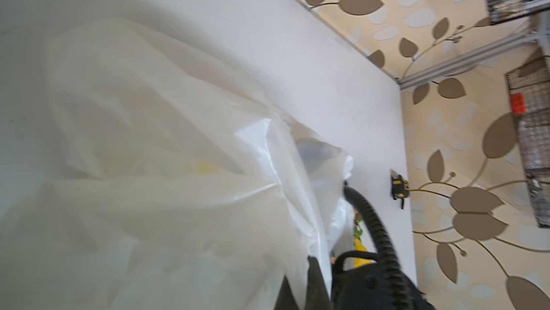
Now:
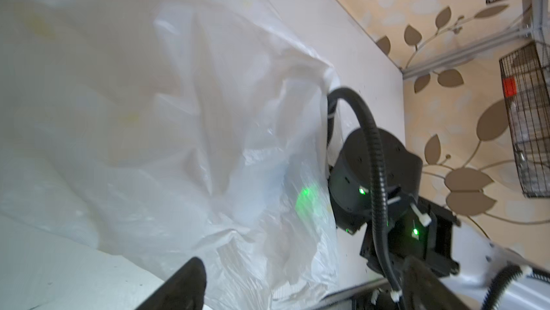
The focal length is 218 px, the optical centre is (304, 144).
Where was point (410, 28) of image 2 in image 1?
[405, 40]
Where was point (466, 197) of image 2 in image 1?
[474, 220]
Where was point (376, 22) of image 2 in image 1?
[368, 37]
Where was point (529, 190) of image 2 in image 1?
[546, 223]
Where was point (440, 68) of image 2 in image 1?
[439, 77]
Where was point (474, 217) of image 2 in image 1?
[484, 242]
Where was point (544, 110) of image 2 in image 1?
out of view
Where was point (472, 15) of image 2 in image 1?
[472, 24]
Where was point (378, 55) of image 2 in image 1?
[372, 71]
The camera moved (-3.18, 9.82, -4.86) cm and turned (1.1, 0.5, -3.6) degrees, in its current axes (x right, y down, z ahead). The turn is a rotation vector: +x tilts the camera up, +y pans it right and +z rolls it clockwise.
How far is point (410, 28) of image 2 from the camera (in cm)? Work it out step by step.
Same point in image 1: (405, 40)
Lens distortion: small, but non-square pixels can throw off triangulation
Estimated depth ≈ 73.1 cm
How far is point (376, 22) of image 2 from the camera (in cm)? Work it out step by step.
Same point in image 1: (368, 37)
Lens distortion: small, but non-square pixels can throw off triangulation
Estimated depth ≈ 71.7 cm
